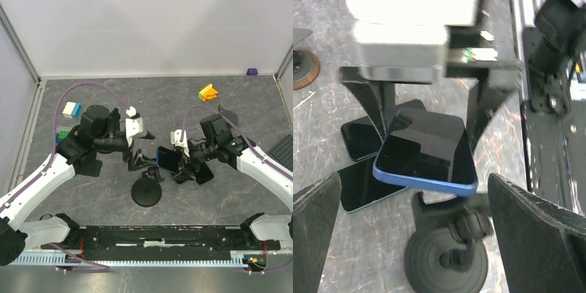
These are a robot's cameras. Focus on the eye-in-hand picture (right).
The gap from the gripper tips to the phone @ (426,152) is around 2.1 inches.
